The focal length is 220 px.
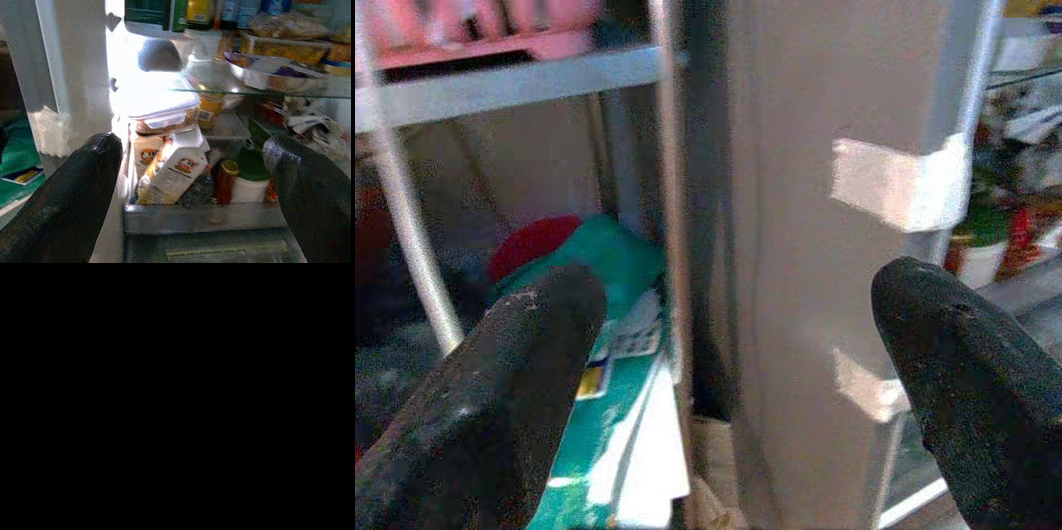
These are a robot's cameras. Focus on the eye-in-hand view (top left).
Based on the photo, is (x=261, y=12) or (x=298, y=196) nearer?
(x=298, y=196)

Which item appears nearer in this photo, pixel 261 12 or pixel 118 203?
pixel 118 203

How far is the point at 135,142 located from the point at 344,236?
420 millimetres

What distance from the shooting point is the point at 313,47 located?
420 mm

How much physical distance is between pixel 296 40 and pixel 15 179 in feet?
2.08

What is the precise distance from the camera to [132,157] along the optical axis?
479 mm

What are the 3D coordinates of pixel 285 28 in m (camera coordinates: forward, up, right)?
(0.408, 0.184, 0.207)

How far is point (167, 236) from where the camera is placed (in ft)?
1.65

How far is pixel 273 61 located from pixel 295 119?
0.17 meters

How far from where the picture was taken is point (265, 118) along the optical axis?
538 millimetres

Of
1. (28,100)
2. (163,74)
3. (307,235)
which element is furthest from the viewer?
(163,74)

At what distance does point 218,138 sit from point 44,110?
0.34 meters

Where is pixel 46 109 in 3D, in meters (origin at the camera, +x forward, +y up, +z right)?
(0.174, 0.015, -0.100)

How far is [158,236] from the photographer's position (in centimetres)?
50.3

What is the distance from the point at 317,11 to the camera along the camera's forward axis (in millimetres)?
488

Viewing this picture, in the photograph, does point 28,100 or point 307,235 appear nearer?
point 307,235

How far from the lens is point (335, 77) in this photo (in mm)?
455

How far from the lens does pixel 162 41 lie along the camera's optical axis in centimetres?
31.5

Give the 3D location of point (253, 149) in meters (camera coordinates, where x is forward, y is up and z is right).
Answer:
(0.445, -0.043, 0.159)

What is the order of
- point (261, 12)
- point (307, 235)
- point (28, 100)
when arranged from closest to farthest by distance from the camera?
point (307, 235)
point (28, 100)
point (261, 12)

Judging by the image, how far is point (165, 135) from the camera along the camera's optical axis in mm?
413

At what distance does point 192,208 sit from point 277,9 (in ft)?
1.53

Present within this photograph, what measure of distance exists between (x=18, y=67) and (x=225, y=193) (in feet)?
1.36
